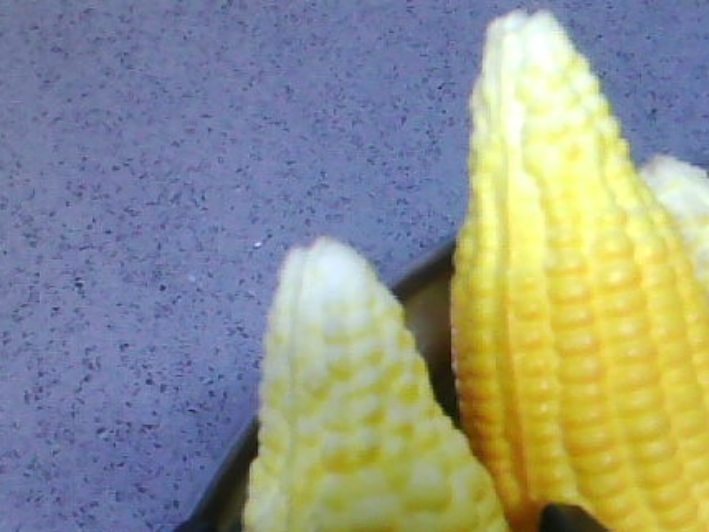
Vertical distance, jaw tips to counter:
14.3 cm
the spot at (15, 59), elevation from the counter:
0.0 cm
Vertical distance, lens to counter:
26.6 cm
